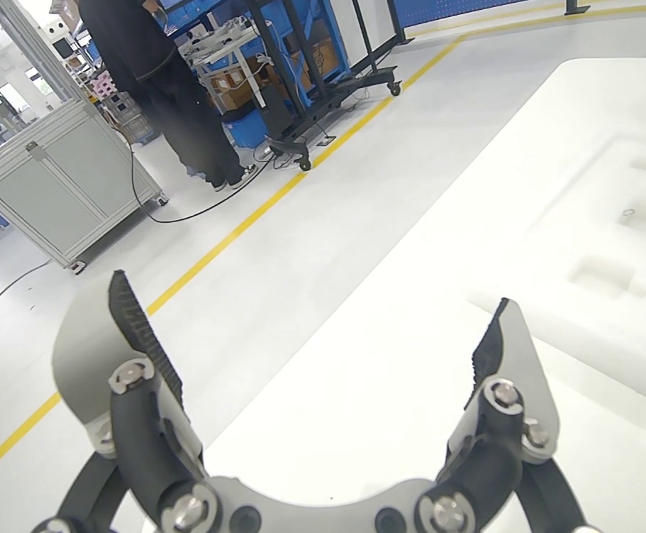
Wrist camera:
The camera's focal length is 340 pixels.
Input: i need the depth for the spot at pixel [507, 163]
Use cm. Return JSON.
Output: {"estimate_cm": 50}
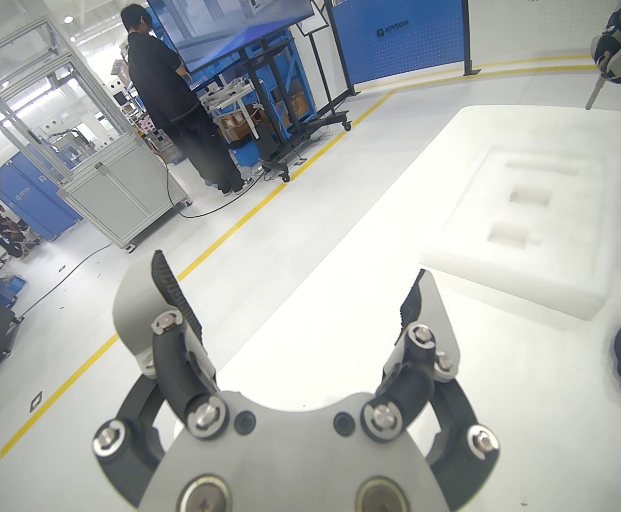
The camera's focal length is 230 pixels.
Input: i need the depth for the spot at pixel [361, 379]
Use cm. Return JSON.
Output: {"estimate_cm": 28}
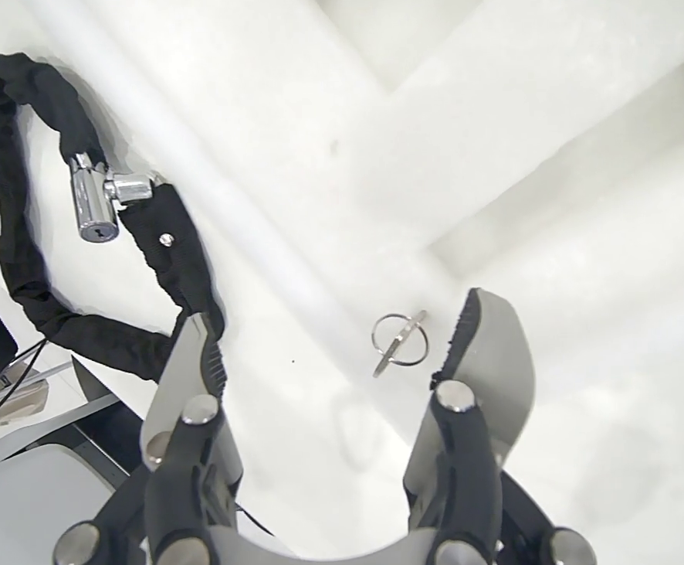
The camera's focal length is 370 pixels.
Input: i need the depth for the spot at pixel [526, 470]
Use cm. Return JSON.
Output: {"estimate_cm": 20}
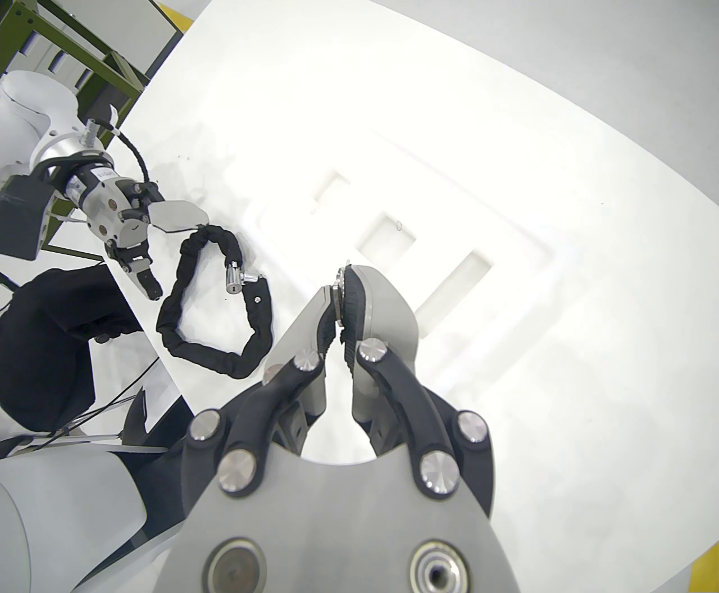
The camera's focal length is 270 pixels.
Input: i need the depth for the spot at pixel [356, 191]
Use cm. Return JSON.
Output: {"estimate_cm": 29}
